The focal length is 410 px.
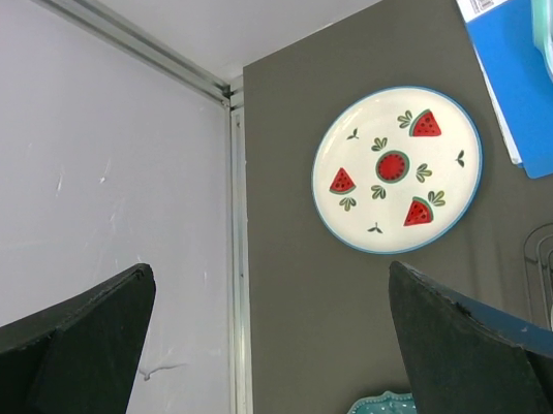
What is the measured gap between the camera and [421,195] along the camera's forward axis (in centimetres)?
46.9

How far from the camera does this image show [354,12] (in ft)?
1.910

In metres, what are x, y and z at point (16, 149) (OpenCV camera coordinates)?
(-0.290, -0.065, 0.441)

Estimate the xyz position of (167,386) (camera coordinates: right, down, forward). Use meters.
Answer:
(-0.152, 0.251, 0.549)

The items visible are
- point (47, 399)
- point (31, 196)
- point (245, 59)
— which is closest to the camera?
point (47, 399)

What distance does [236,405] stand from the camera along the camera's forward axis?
0.607 m

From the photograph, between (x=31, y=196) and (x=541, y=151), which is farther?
(x=31, y=196)

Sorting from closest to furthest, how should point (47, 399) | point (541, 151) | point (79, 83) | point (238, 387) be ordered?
point (47, 399) → point (541, 151) → point (79, 83) → point (238, 387)

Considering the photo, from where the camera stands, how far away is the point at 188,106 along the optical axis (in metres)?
0.680

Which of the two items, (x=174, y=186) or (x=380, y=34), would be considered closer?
(x=380, y=34)

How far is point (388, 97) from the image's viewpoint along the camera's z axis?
0.509 metres

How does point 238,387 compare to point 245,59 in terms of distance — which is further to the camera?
point 245,59

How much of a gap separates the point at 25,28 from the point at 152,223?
28.4 cm

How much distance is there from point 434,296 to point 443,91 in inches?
17.24

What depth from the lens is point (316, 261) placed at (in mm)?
539

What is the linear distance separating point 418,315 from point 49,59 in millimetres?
536

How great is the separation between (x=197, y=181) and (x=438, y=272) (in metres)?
0.397

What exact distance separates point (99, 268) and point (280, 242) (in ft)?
0.798

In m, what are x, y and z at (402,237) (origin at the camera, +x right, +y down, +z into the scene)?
(0.145, 0.036, 0.469)

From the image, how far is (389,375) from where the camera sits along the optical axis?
0.456m

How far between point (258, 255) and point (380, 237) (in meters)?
0.192

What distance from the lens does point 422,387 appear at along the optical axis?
0.115m

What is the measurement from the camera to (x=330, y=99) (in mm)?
577
